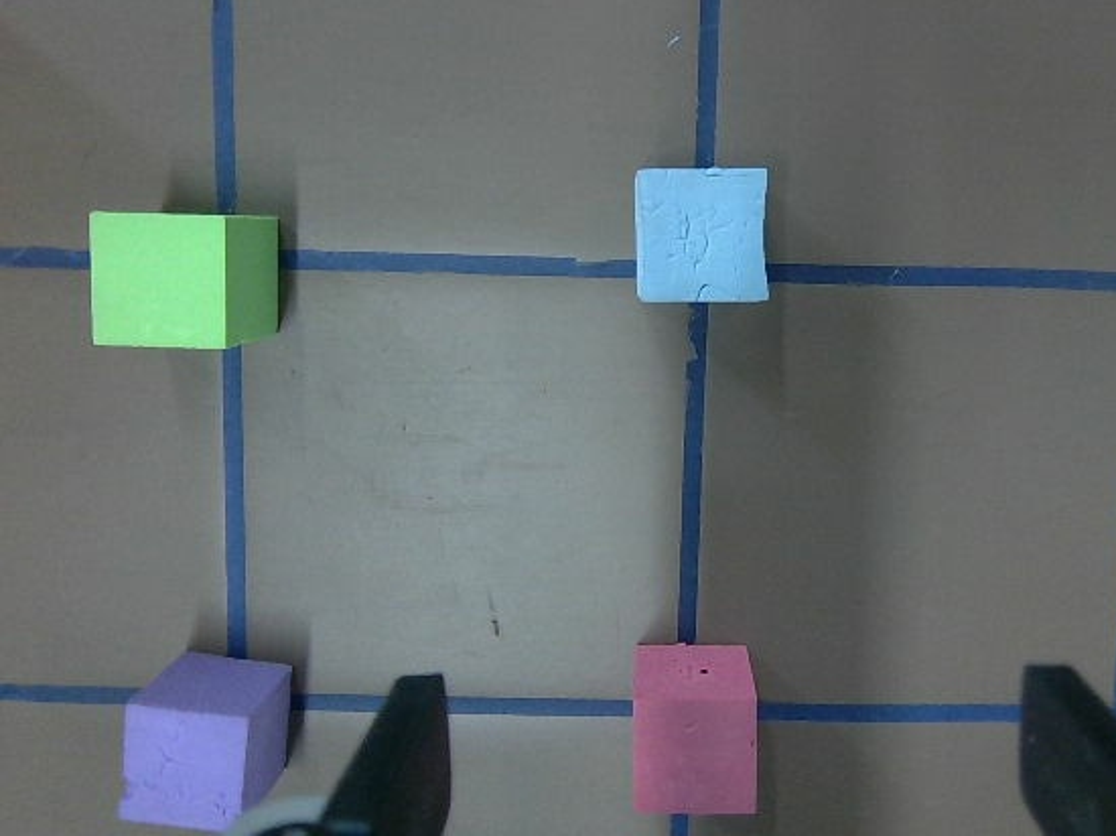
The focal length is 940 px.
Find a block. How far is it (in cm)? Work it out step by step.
Location: (177, 279)
Edge pixels: (181, 345), (185, 216)
Span in pixels = √((185 − 181)² + (345 − 216)²) = 129 px
Physical span ≈ 5.8 cm
Depth = focal length × physical span / span in pixels = 940 × 5.8 / 129 = 42.3 cm
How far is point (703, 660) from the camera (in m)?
0.48
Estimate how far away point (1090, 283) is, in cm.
47.9
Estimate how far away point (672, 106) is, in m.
0.47
